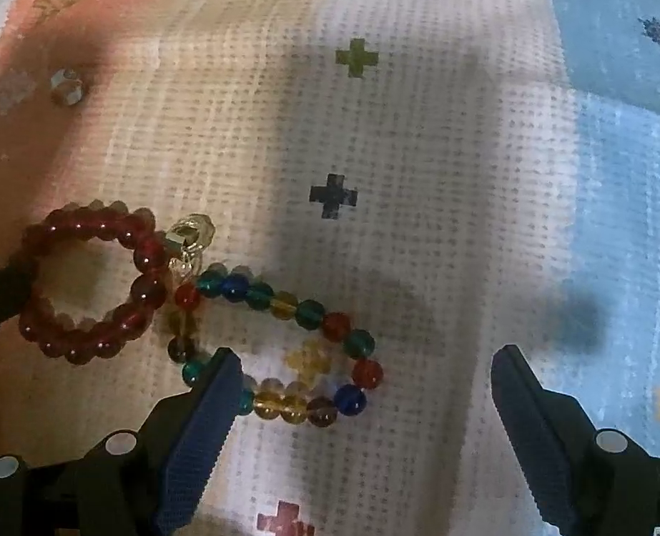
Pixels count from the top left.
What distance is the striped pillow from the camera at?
I don't see any striped pillow in this image.
